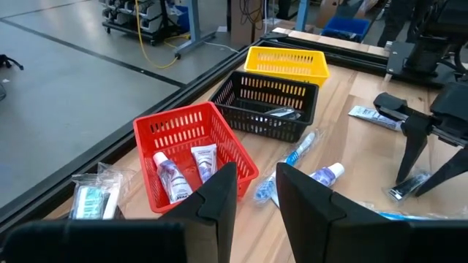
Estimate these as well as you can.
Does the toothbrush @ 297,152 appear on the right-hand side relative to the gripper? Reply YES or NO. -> YES
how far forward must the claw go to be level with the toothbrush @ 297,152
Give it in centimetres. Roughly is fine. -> approx. 21 centimetres
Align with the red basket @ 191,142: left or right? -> left
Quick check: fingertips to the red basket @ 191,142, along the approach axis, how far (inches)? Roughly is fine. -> approx. 9 inches
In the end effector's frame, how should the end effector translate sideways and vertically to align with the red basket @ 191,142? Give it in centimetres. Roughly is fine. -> left: 8 centimetres and down: 8 centimetres
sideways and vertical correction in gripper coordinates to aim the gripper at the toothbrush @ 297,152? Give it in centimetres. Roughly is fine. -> right: 8 centimetres and down: 8 centimetres
